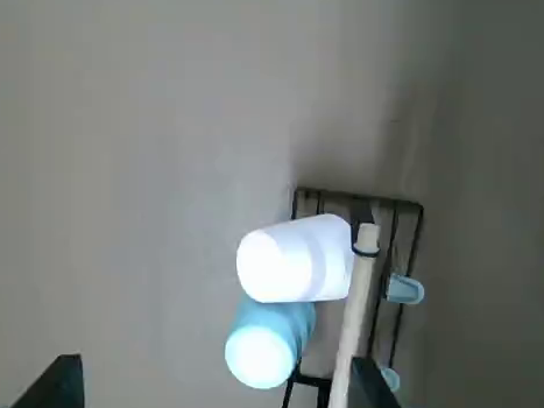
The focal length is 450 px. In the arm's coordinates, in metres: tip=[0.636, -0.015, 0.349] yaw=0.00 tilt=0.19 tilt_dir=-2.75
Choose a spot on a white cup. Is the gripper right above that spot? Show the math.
White cup: pixel (294, 258)
Where the gripper would land: (283, 227)
Error right in the picture ≈ 0.010 m
Error up in the picture ≈ -0.020 m
Picture right, in the arm's axes = (cos(yaw), sin(yaw)) = (cos(0.00), sin(0.00)) = (1.000, 0.000)
Picture up, in the arm's axes = (-sin(yaw), cos(yaw)) = (0.000, 1.000)
Move = error right * picture right + error up * picture up = 0.010 * (1.000, 0.000) + (-0.020) * (0.000, 1.000) = (0.010, -0.020) m
Target = tip + move = (0.636, -0.015) + (0.010, -0.020) = (0.646, -0.035) m
Distance to move = sqrt(0.010^2 + (-0.020)^2) = 0.022 m
Lined up (within 0.02 m)? 0.022 >= 0.02, so no
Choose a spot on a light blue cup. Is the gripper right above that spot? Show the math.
Light blue cup: pixel (267, 344)
Where the gripper would land: (283, 227)
Error right in the picture ≈ -0.009 m
Error up in the picture ≈ -0.087 m
Picture right, in the arm's axes = (cos(yaw), sin(yaw)) = (cos(0.00), sin(0.00)) = (1.000, 0.000)
Picture up, in the arm's axes = (-sin(yaw), cos(yaw)) = (0.000, 1.000)
Move = error right * picture right + error up * picture up = -0.009 * (1.000, 0.000) + (-0.087) * (0.000, 1.000) = (-0.009, -0.087) m
Target = tip + move = (0.636, -0.015) + (-0.009, -0.087) = (0.627, -0.102) m
Distance to move = sqrt((-0.009)^2 + (-0.087)^2) = 0.087 m
Lined up (within 0.02 m)? 0.087 >= 0.02, so no
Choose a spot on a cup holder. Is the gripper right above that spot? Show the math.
Cup holder: pixel (351, 316)
Where the gripper would land: (283, 227)
Error right in the picture ≈ 0.054 m
Error up in the picture ≈ -0.054 m
Picture right, in the arm's axes = (cos(yaw), sin(yaw)) = (cos(0.00), sin(0.00)) = (1.000, 0.000)
Picture up, in the arm's axes = (-sin(yaw), cos(yaw)) = (0.000, 1.000)
Move = error right * picture right + error up * picture up = 0.054 * (1.000, 0.000) + (-0.054) * (0.000, 1.000) = (0.054, -0.054) m
Target = tip + move = (0.636, -0.015) + (0.054, -0.054) = (0.690, -0.069) m
Distance to move = sqrt(0.054^2 + (-0.054)^2) = 0.076 m
Lined up (within 0.02 m)? 0.076 >= 0.02, so no
